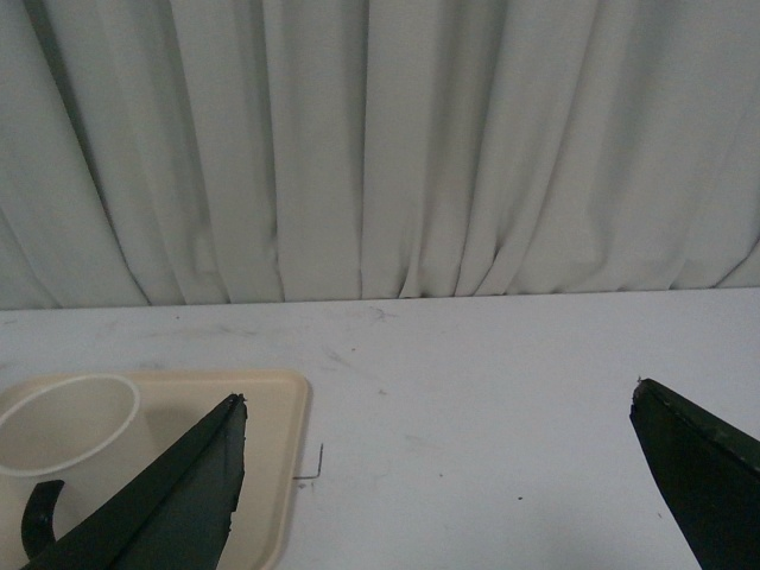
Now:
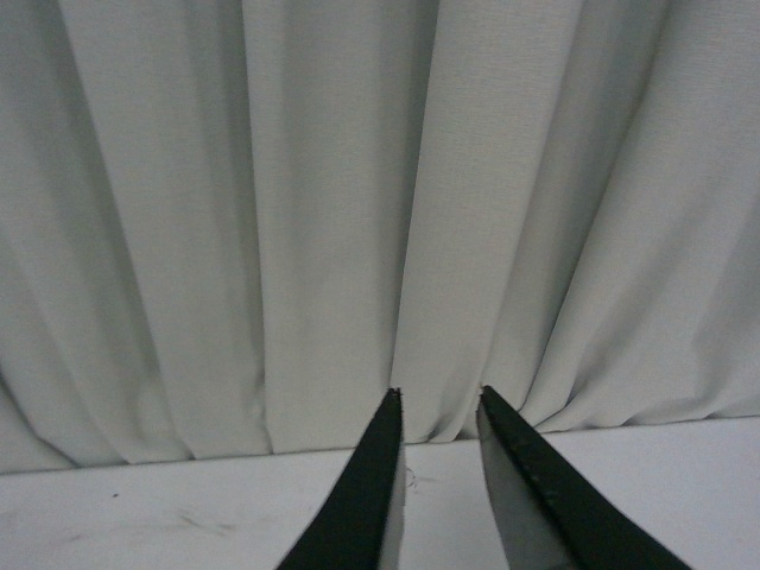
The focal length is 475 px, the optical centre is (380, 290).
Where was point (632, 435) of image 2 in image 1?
[554, 298]
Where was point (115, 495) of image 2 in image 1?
[177, 317]
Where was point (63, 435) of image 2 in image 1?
[145, 274]
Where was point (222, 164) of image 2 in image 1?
[249, 64]
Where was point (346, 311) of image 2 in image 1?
[328, 171]
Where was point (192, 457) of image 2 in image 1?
[229, 301]
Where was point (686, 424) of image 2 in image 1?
[600, 293]
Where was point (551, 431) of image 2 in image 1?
[491, 293]
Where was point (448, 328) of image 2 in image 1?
[396, 186]
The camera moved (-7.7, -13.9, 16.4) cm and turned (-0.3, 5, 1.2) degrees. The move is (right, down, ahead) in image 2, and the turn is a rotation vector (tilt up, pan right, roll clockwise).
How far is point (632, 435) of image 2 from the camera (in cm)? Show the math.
Same point in image 1: (554, 298)
Lens distortion: small
Without the rotation = (554, 298) rotated by (0.3, -5, -1.2) degrees = (508, 292)
Parallax in y = 292 - 435 = -143 px
Pixels from centre = 292 - 290 = 2 px
Depth = (focal length × move down - pixels from centre × move ahead) / parallax = (475 × (-13.9) - 2 × 16.4) / (-143) = (-6602.5 - 32.8) / (-143) = -6635.3 / (-143) = 46.4 cm
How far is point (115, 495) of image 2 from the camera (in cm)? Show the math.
Same point in image 1: (177, 317)
Lens distortion: small
Without the rotation = (177, 317) rotated by (0.3, -5, -1.2) degrees = (127, 320)
Parallax in y = 320 - 495 = -175 px
Pixels from centre = 320 - 290 = 30 px
Depth = (focal length × move down - pixels from centre × move ahead) / parallax = (475 × (-13.9) - 30 × 16.4) / (-175) = (-6602.5 - 492) / (-175) = -7094.5 / (-175) = 40.5 cm
